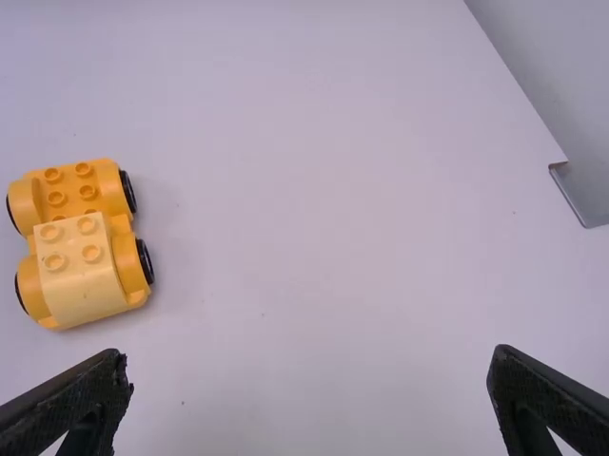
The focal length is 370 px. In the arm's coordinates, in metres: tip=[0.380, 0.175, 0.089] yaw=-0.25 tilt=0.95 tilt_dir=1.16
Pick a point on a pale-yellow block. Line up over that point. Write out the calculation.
Pale-yellow block: at (81, 290)
Spot straight below the gripper: (260, 398)
Error right in the image: about -0.092 m
Error up in the image: about 0.044 m
Image right, in the arm's axes = (cos(yaw), sin(yaw)) = (cos(-0.25), sin(-0.25)) = (0.969, -0.247)
Image up, in the arm's axes = (-sin(yaw), cos(yaw)) = (0.247, 0.969)
Move = error right * image right + error up * image up = -0.092 * (0.969, -0.247) + 0.044 * (0.247, 0.969) = (-0.078, 0.065) m
New position = tip + move = (0.380, 0.175) + (-0.078, 0.065) = (0.302, 0.240) m
Distance to move = sqrt((-0.078)^2 + 0.065^2) = 0.102 m
Lined up to begin with (within 0.02 m)? 0.102 >= 0.02, so no
